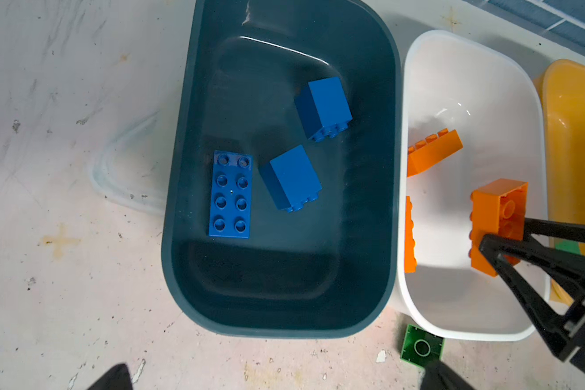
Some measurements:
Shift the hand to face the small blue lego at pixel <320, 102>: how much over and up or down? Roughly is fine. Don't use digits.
Right: forty-two millimetres and up: forty-four millimetres.
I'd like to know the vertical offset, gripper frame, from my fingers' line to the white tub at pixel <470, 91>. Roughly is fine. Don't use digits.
Up: forty-four millimetres.
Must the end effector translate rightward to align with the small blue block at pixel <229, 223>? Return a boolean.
False
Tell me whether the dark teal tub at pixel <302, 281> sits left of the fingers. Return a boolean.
False
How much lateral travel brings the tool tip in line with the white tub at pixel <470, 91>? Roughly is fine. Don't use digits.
Right: two hundred eleven millimetres.
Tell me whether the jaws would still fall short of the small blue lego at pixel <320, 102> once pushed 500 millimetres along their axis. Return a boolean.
False
